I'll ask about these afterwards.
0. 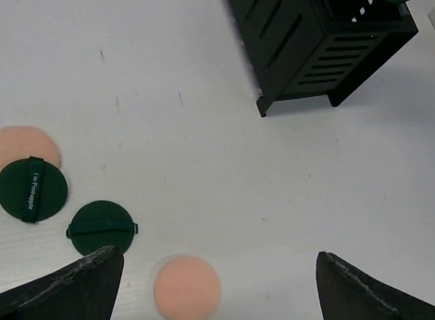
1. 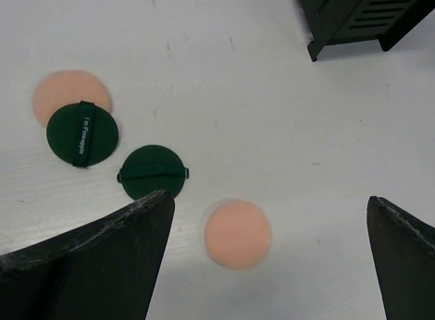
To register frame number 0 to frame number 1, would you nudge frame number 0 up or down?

Up.

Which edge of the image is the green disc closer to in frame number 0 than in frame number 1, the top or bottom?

Bottom.

